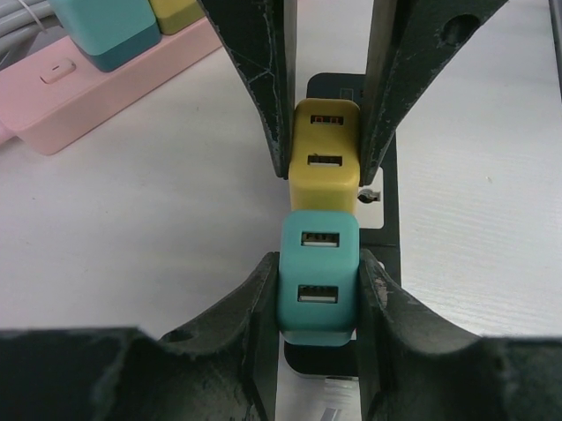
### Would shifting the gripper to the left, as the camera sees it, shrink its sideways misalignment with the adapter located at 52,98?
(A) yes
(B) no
A

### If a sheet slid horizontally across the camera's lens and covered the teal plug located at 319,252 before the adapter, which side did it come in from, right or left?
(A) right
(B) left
A

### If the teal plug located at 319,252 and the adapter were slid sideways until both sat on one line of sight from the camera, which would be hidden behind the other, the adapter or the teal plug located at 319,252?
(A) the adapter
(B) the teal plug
A

